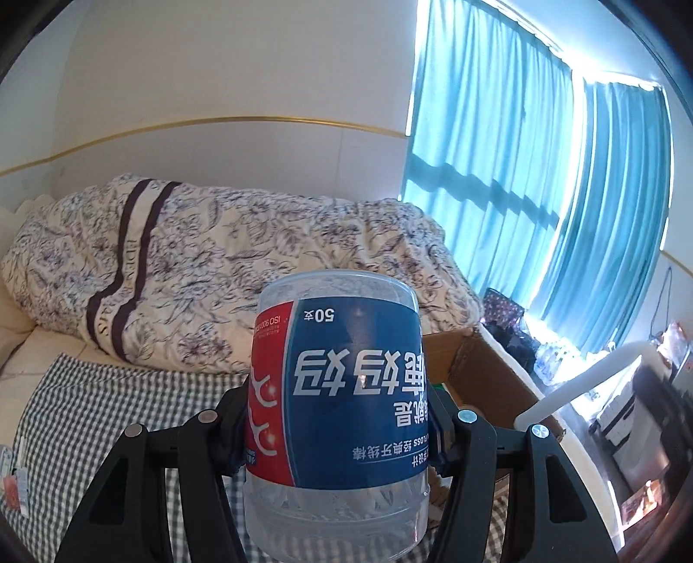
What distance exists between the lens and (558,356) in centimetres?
125.0

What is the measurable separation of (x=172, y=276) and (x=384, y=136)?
1076 mm

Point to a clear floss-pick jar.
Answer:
(335, 403)

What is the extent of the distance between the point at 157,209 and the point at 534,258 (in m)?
2.364

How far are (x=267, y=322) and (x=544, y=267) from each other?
246.6 cm

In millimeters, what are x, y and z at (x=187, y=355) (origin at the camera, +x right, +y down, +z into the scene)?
(-297, 118, 467)

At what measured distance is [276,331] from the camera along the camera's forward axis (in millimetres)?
73

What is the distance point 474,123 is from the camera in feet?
3.727

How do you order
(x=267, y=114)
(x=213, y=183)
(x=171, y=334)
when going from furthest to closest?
(x=213, y=183)
(x=267, y=114)
(x=171, y=334)

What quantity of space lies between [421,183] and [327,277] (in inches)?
57.17

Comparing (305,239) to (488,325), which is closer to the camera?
(305,239)

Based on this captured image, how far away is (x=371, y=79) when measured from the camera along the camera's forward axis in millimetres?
924

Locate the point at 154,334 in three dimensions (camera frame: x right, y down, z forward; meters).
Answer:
(-0.384, 0.080, 0.466)

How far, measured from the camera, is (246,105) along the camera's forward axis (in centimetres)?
90.6

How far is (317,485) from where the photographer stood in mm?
54

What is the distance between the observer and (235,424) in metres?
0.072

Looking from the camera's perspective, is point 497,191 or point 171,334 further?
point 497,191

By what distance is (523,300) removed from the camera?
1908 millimetres

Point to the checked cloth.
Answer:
(86, 403)
